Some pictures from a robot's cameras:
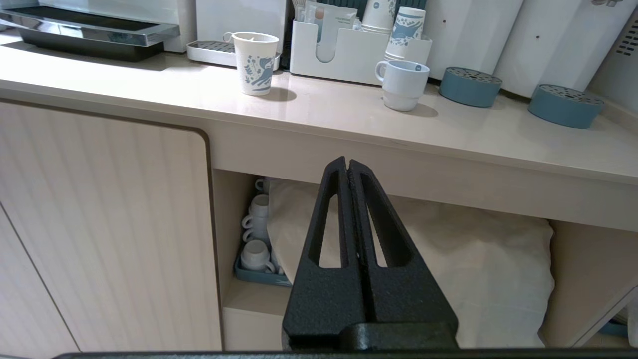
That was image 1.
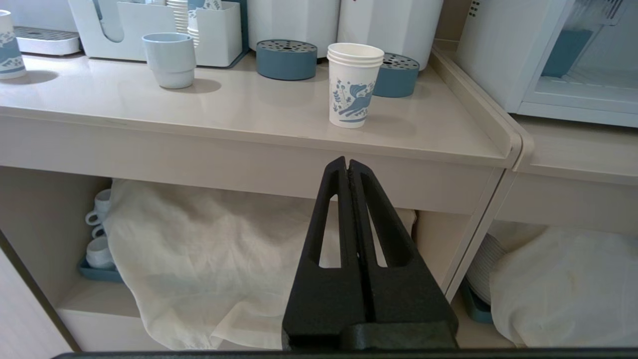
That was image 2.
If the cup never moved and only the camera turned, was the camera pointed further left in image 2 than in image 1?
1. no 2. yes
1
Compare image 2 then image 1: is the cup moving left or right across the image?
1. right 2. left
1
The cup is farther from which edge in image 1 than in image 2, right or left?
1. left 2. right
1
